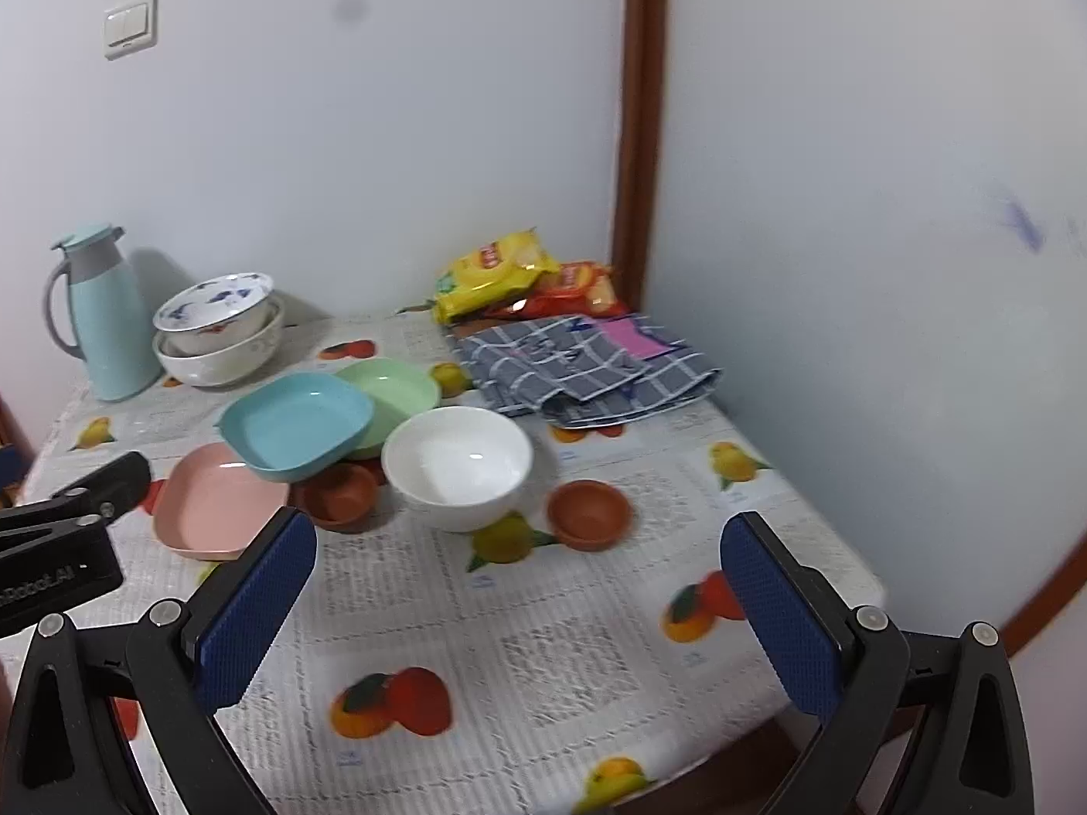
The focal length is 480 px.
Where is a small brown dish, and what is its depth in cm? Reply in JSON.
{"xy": [588, 513], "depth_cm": 39.7}
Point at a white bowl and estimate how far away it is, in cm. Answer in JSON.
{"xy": [460, 465], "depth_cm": 43.7}
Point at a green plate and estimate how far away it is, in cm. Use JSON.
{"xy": [400, 388], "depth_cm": 55.4}
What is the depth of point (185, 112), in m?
0.48
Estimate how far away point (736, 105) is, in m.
0.53
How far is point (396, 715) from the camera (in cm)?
24.8
